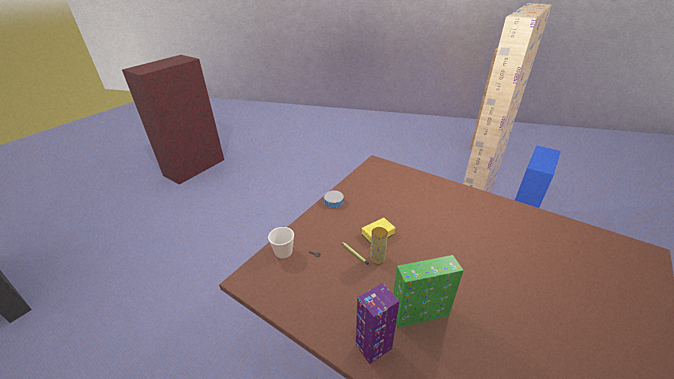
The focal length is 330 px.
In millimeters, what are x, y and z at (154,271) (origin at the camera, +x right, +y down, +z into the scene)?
(-1212, 547, 2201)

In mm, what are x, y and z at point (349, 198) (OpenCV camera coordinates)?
(55, 38, 1460)

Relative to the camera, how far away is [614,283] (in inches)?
42.27

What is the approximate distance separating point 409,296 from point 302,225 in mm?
569

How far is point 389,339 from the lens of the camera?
0.87 m

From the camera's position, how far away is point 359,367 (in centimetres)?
87.2

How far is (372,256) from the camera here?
1.14 meters

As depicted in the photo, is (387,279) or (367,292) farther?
(387,279)

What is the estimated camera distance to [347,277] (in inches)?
43.74

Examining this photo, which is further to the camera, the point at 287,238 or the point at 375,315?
the point at 287,238

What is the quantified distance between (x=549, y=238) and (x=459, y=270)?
23.85 inches

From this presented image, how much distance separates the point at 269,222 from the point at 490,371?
196.1cm

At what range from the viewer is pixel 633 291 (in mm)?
1050

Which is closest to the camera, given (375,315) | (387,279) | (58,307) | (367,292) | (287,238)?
(375,315)

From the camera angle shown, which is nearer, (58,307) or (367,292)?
(367,292)

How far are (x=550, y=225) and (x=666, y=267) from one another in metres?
0.35

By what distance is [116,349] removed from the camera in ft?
5.83

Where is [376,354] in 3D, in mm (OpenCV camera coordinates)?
(104, 433, 870)

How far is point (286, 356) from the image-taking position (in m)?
1.73

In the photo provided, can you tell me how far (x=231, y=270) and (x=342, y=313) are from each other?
55.55 inches

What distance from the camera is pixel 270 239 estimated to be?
116.6cm

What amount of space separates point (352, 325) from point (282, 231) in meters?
0.42

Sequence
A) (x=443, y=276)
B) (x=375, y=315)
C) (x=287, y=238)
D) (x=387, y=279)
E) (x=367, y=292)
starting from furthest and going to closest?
(x=287, y=238) → (x=387, y=279) → (x=443, y=276) → (x=367, y=292) → (x=375, y=315)
